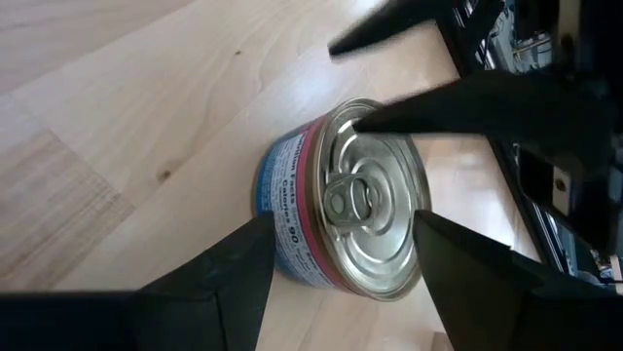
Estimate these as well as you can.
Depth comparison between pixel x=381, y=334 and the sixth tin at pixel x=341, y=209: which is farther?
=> It would be pixel x=381, y=334.
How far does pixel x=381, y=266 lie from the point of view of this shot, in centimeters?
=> Roughly 13.0 centimeters.
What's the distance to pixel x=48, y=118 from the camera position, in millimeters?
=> About 92 millimeters.
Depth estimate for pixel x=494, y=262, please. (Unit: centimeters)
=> Estimated at 6.8 centimeters.
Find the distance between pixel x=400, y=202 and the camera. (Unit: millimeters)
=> 148 millimeters, roughly.
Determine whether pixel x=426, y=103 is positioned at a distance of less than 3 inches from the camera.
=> nope
